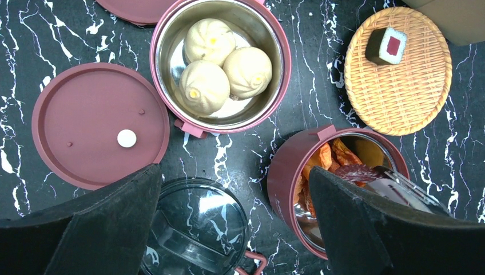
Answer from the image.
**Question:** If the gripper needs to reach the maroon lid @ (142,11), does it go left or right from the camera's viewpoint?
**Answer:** Left

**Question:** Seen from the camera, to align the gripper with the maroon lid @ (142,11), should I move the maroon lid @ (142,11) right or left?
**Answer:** Right

